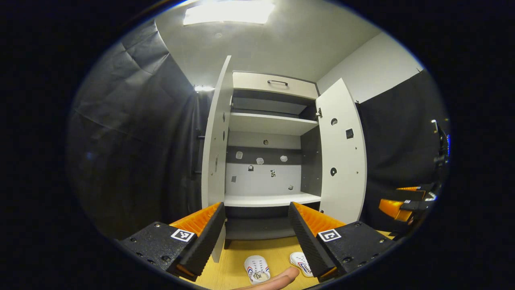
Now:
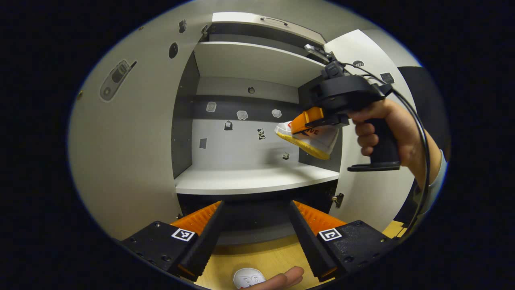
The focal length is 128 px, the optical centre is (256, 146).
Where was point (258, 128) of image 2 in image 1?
[271, 169]
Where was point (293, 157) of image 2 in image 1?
[296, 188]
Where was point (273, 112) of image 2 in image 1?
[281, 157]
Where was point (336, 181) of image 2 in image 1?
[319, 202]
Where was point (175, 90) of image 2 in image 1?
[224, 155]
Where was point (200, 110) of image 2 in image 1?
[231, 157]
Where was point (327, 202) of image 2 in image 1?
hidden
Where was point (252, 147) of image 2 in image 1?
[267, 181]
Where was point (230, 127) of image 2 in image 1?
[252, 169]
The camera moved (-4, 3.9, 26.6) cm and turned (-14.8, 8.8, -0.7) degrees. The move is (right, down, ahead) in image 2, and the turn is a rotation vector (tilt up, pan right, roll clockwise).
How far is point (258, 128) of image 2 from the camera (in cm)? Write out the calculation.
Match in image 1: (271, 169)
Lens distortion: small
Without the rotation = (271, 169) rotated by (14.8, -8.8, 0.7) degrees = (251, 136)
Shift in y = 136 − 128 = 8 px, too small to triangulate
Depth by eye ≈ 53.2 cm
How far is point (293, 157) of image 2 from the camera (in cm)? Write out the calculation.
Match in image 1: (296, 188)
Lens distortion: too large to triangulate
Depth by eye ≈ 59.1 cm
